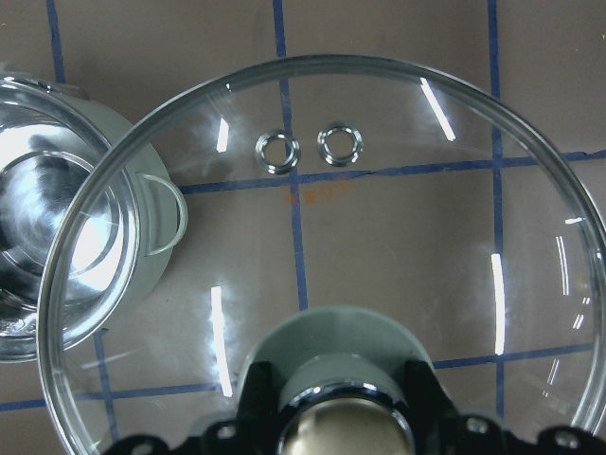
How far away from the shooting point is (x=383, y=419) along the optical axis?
12.6 cm

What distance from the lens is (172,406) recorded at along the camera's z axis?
52.1 centimetres

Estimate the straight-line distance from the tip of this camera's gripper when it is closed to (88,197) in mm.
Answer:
124

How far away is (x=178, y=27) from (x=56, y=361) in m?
0.396

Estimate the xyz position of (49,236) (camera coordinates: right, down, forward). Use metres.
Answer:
(-0.269, 0.012, 0.454)

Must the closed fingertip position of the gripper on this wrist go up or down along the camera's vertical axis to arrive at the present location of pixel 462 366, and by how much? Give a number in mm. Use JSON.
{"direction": "down", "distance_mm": 112}

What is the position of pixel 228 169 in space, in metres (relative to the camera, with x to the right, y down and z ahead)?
(-0.090, -0.062, 0.492)

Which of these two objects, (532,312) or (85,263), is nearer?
(85,263)

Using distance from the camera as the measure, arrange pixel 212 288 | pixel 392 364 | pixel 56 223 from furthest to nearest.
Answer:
pixel 212 288, pixel 56 223, pixel 392 364

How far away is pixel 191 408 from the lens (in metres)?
0.523

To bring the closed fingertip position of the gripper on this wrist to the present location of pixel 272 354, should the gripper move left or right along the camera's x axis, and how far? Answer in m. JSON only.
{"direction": "left", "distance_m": 0.023}

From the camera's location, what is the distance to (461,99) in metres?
0.179

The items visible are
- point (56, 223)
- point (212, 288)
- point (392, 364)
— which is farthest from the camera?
point (212, 288)

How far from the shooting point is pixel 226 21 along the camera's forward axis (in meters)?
0.474

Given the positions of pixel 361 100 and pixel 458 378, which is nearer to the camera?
pixel 361 100

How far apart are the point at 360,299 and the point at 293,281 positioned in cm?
8.2

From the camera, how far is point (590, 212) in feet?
0.585

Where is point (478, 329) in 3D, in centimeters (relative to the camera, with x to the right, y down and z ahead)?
(20.4, 12.6, 52.5)

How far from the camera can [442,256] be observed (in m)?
0.512

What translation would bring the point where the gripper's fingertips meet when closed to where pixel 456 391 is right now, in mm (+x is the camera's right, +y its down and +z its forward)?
(170, 144, 374)

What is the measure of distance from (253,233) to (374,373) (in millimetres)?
376

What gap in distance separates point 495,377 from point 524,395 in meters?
0.043

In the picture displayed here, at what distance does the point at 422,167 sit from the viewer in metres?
0.499

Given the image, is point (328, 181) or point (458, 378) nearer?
point (328, 181)

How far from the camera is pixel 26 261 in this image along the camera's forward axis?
45.3cm

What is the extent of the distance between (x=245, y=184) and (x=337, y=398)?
388mm

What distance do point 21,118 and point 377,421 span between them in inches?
17.17
